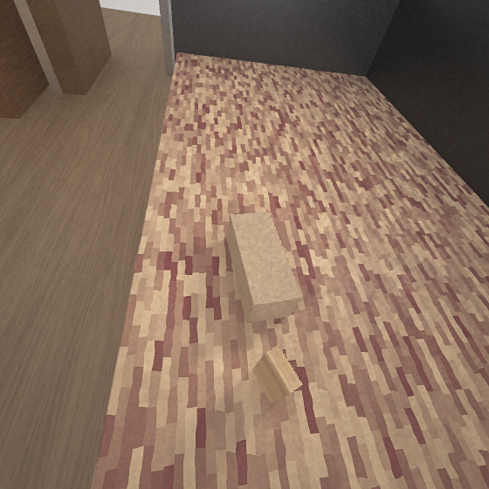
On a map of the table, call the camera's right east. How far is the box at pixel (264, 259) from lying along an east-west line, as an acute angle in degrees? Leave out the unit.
77
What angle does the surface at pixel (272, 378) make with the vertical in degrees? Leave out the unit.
0
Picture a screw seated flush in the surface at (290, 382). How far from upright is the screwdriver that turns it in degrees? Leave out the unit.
1
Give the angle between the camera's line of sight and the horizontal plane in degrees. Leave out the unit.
52
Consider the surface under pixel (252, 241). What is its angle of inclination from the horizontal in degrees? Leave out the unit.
0
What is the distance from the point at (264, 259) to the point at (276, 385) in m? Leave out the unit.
0.148
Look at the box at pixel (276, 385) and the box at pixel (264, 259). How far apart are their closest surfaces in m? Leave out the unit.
0.052
